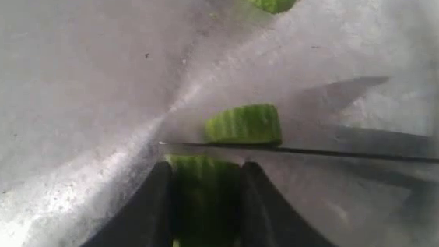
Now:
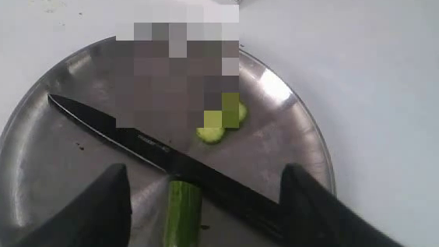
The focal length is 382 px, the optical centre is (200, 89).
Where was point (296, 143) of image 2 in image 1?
[429, 10]
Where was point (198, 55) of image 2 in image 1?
out of view
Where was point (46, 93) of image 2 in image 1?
out of view
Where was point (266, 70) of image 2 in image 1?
out of view
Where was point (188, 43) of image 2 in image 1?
out of view
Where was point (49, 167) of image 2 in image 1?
out of view
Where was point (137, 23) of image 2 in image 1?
out of view
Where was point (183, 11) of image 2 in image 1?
out of view
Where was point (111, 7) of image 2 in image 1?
out of view
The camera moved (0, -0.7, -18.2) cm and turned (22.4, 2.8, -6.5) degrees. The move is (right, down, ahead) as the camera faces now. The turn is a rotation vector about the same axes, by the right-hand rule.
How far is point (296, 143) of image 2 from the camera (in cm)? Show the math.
Same point in image 1: (429, 10)
Lens distortion: small
Without the rotation = (429, 10) rotated by (-22.4, -2.8, 6.5) degrees = (405, 186)
Parallax in x = 405 − 296 = 109 px
Pixels from centre = 405 − 200 = 205 px
Depth = (focal length × move right − pixels from centre × move ahead) / parallax = (382 × 0 − 205 × (-18.2)) / 109 = (0 − (-3731)) / 109 = 3731 / 109 = 34.2 cm
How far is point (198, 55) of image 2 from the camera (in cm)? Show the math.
Same point in image 1: out of view, so can't triangulate
Estimated depth ≈ 38.0 cm
